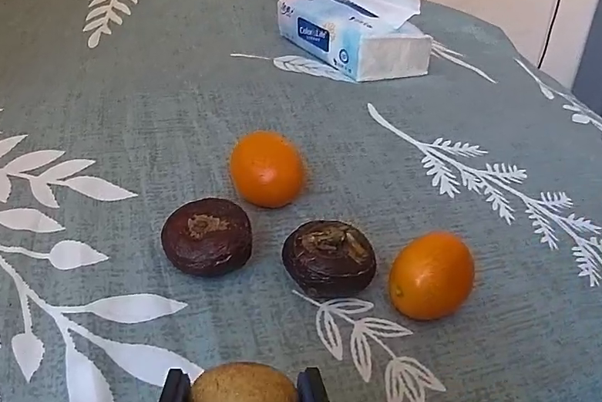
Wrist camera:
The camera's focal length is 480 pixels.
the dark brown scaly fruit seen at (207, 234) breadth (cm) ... 4
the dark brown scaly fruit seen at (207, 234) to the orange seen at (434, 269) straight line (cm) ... 10
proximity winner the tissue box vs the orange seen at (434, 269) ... orange
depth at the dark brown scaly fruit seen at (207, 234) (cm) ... 21
